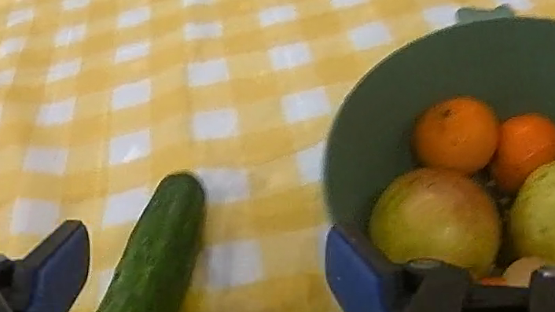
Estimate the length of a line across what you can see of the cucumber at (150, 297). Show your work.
Real size ≈ 3.6 cm
Opposite edges: (112, 280), (178, 310)
Apparent size = √((178 − 112)² + (310 − 280)²) = 72 px
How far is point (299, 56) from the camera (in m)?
0.43
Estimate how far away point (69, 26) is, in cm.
55.2
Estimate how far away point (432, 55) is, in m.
0.29
